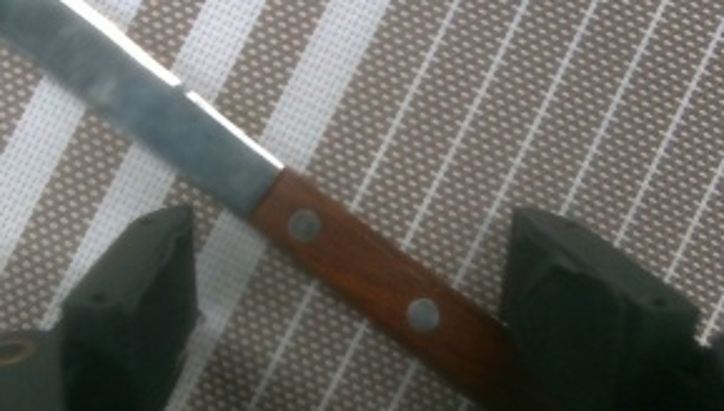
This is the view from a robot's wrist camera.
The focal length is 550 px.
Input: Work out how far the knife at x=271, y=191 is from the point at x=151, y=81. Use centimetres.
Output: ~3.5 centimeters
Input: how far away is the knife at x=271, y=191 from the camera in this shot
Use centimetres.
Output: ~11.4 centimeters
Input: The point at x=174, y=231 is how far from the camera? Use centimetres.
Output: ~8.2 centimeters
